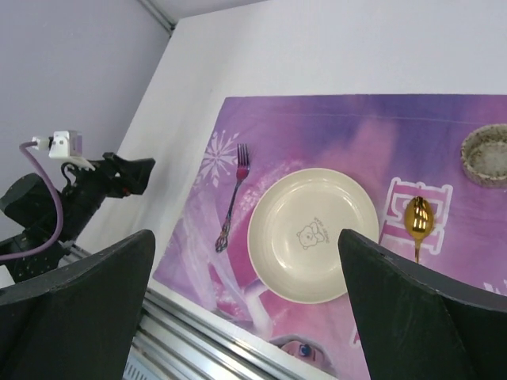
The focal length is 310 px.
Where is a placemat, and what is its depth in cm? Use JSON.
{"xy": [397, 142], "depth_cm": 45.3}
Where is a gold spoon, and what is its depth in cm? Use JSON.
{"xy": [420, 219], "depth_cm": 38.5}
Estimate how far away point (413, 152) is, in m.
0.436
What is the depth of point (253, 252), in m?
0.484
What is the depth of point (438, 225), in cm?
38.7
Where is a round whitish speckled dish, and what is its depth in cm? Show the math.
Location: (485, 146)
Opposite edges: (484, 127), (484, 185)
Size in pixels = 185 - 127 = 58 px
Real size ≈ 7.1 cm
Depth = focal length × real size / size in pixels = 310 × 7.1 / 58 = 37.9 cm
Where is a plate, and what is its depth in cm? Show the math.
Location: (298, 221)
Opposite edges: (274, 292), (346, 175)
Size in pixels = √((346 - 274)² + (292 - 175)²) = 137 px
Real size ≈ 19.8 cm
Depth = focal length × real size / size in pixels = 310 × 19.8 / 137 = 44.8 cm
